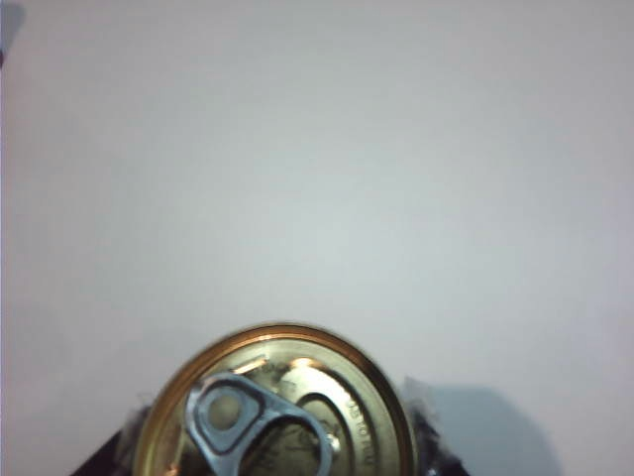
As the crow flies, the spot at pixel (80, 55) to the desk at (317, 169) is 17.0 cm.
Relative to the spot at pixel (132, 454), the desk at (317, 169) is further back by 11.7 cm.
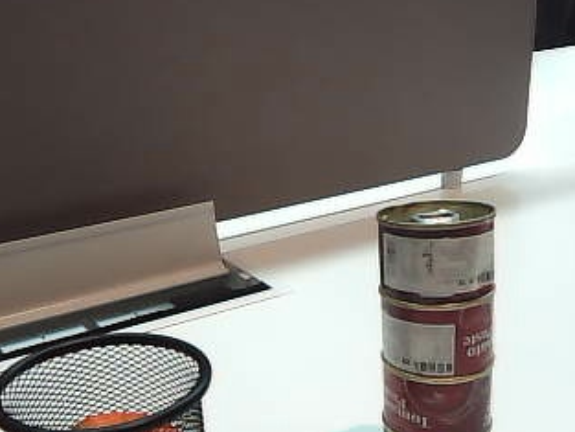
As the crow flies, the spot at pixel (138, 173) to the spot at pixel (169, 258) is 7.9 cm.
